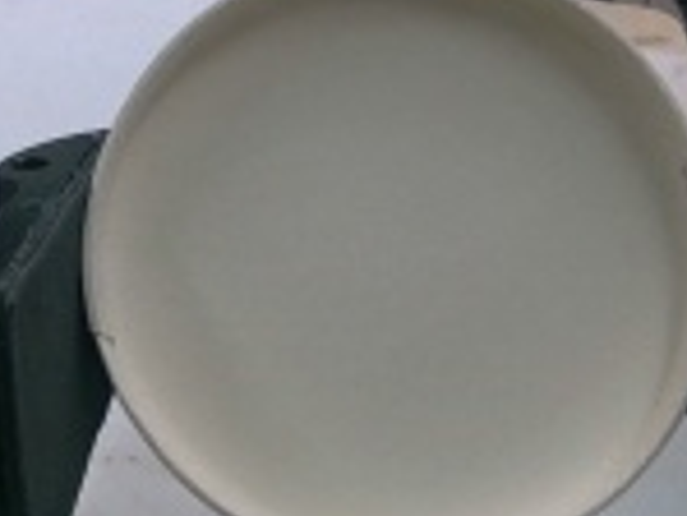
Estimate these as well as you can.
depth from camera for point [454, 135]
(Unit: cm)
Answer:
9.2cm
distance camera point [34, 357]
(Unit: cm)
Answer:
7.8cm
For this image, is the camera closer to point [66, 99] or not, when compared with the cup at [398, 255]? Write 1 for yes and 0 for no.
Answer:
0
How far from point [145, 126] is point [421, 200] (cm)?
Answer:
2.6cm
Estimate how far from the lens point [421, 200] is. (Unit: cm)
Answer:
9.2cm
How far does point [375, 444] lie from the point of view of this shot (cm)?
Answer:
8.9cm
